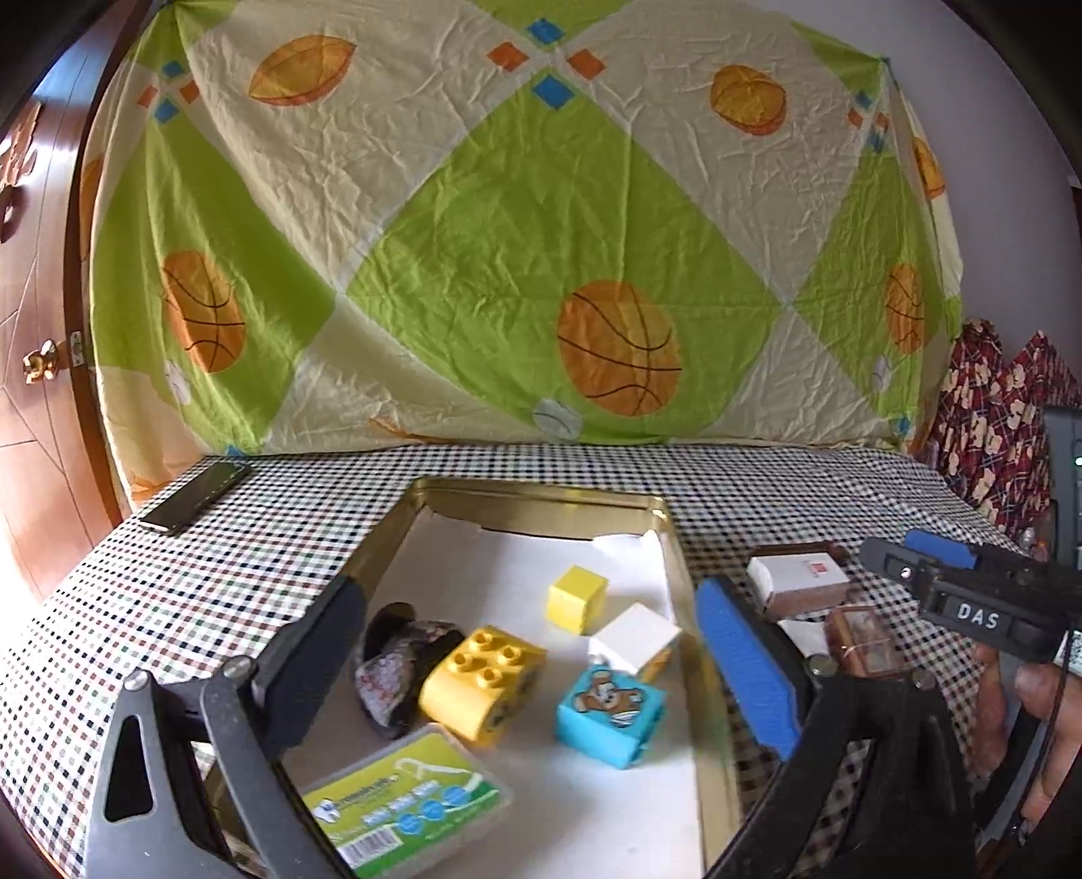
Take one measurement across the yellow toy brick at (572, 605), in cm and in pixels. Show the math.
Actual size ≈ 3.8 cm
Edge pixels: (562, 628), (588, 571)
Size in the image = √((588 − 562)² + (628 − 571)²) = 63 px
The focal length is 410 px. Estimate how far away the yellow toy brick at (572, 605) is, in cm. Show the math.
Depth = focal length × actual size ÷ size in the image = 410 × 3.8 ÷ 63 = 24.7 cm
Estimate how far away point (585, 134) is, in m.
0.34
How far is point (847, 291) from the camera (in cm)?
43.6
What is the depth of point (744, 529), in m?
0.35
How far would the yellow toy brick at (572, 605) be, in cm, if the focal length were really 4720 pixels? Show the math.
Depth = focal length × actual size ÷ size in the image = 4720 × 3.8 ÷ 63 = 284.7 cm
